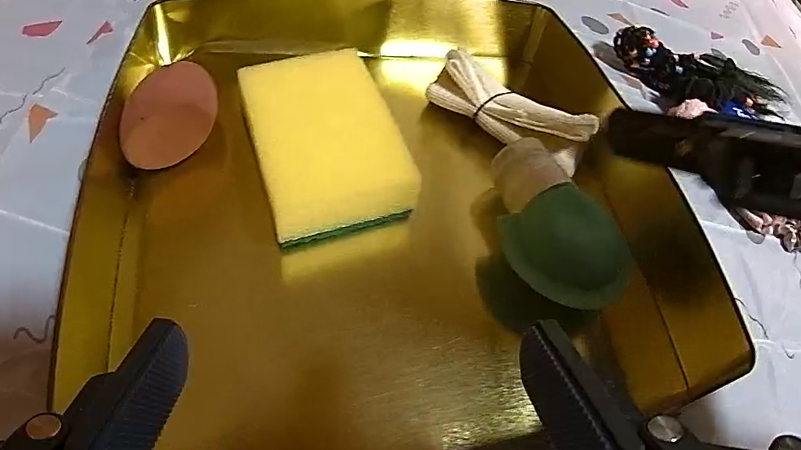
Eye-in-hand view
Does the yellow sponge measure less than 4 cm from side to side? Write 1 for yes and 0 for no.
0
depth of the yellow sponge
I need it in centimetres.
23.1 cm
